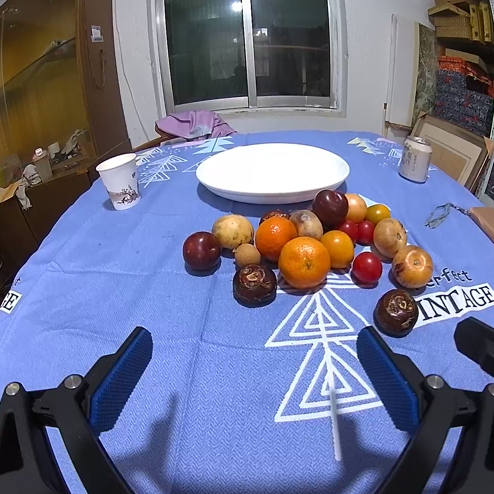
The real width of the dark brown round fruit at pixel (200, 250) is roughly 1.5 inches.
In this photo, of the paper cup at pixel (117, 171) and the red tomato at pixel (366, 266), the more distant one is the paper cup.
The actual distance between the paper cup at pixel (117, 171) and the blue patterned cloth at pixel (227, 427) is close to 14.8 inches.
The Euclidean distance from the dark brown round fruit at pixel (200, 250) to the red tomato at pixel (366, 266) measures 6.4 inches.
